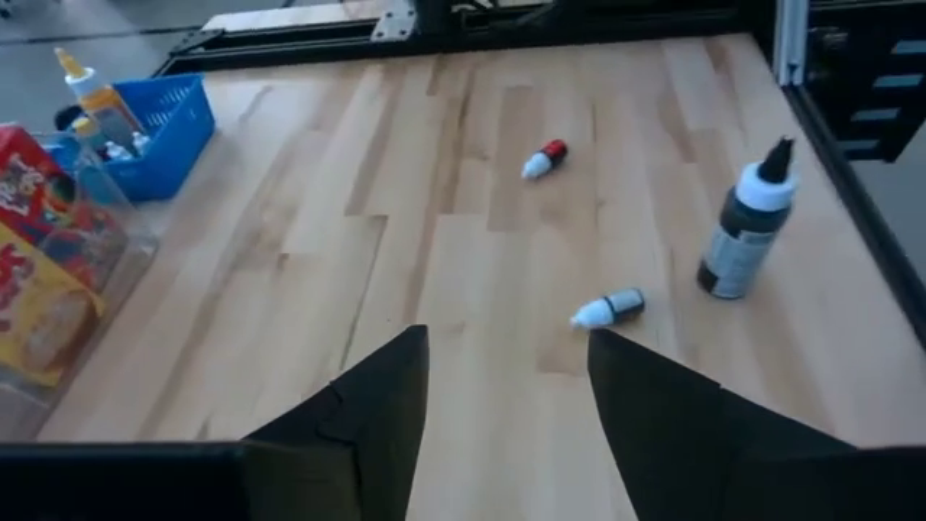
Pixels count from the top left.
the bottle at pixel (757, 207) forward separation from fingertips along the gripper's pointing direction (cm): 16
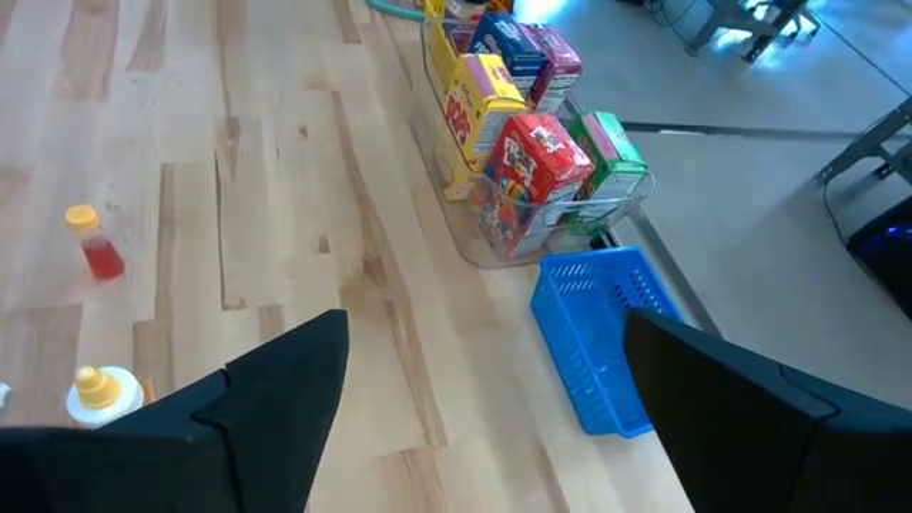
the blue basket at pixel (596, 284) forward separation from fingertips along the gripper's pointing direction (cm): 32
